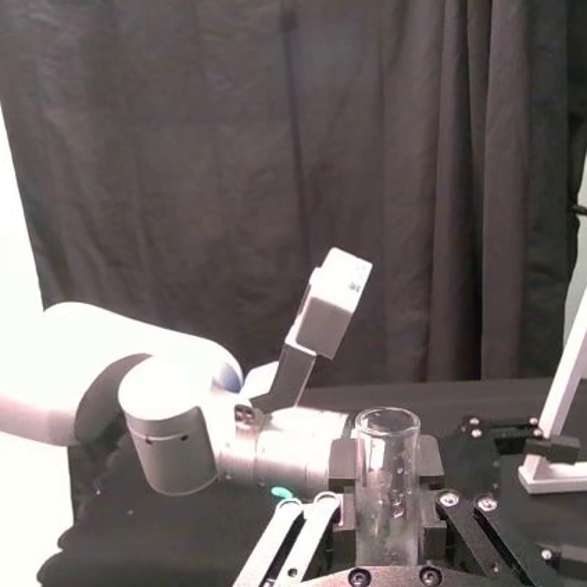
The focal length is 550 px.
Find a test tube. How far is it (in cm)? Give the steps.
Location: (383, 525)
Opposite edges: (355, 487), (417, 487)
Apparent size = 417 - 355 = 62 px
True size ≈ 1.6 cm
Distance from the camera = focal length · true size / apparent size = 550 · 1.6 / 62 = 14.2 cm
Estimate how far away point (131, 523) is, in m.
0.474
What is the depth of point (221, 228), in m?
1.239
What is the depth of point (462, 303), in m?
0.998
